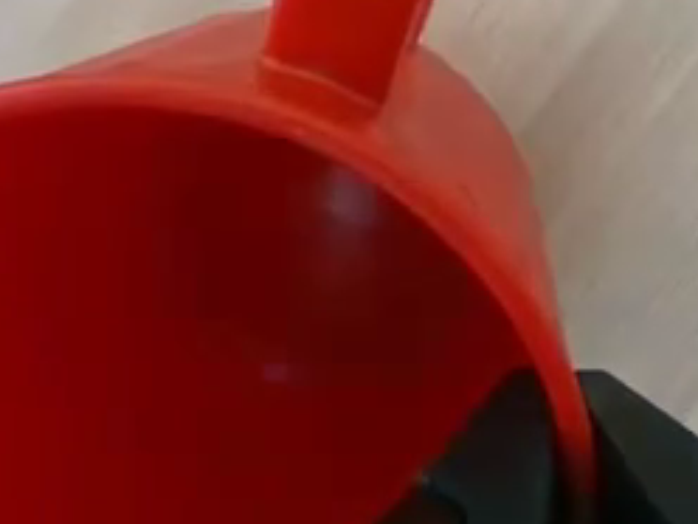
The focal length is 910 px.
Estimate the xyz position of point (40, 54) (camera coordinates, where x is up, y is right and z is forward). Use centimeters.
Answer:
(4.9, -7.1, 22.4)

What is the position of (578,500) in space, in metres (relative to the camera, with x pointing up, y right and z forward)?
(-0.023, 0.022, 0.086)

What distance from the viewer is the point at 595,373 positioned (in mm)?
101

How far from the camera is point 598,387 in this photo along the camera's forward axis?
9.6 cm

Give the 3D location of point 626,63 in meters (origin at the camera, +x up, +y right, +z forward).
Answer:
(0.042, 0.059, 0.187)

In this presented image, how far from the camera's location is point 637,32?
185 millimetres

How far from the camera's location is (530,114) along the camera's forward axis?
7.70 inches

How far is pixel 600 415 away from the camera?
0.088 m

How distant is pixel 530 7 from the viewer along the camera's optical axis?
0.190 m

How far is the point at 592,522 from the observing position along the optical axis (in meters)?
0.086

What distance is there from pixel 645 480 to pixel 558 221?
0.434 ft

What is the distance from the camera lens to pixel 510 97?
0.642 feet

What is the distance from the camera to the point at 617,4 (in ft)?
0.606
